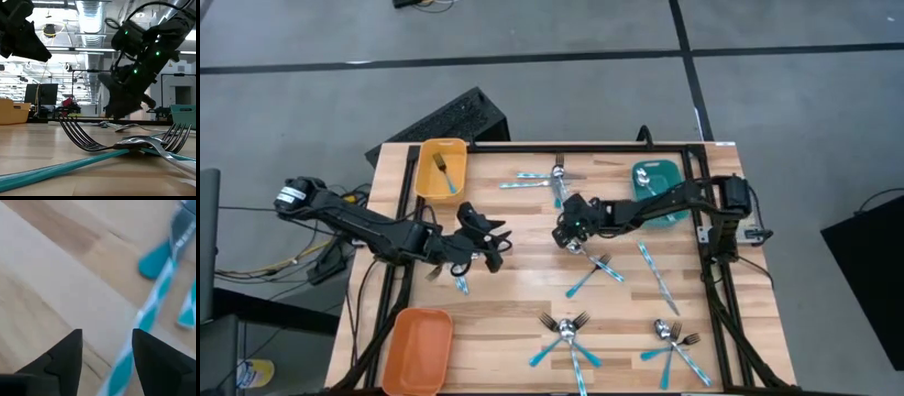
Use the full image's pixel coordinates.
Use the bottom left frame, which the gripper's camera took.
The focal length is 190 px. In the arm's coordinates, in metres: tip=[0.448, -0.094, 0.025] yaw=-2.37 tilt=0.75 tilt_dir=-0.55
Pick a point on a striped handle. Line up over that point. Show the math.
Striped handle: at (145, 321)
Spot straight below the gripper: (114, 343)
Gap right in the picture ≈ 0.022 m
Gap up in the picture ≈ 0.014 m
Picture right, in the arm's axes = (cos(yaw), sin(yaw)) = (cos(-2.37), sin(-2.37)) = (-0.717, -0.697)
Picture up, in the arm's axes = (-sin(yaw), cos(yaw)) = (0.697, -0.717)
Move = gap right × picture right + gap up × picture up = 0.022 × (-0.717, -0.697) + 0.014 × (0.697, -0.717) = (-0.006, -0.025) m
New position = tip + move = (0.448, -0.094) + (-0.006, -0.025) = (0.442, -0.119) m
Length of the move = √((-0.006)² + (-0.025)²) = 0.026 m
Lined up before moving (within 0.02 m)? 0.026 ≥ 0.02, so no
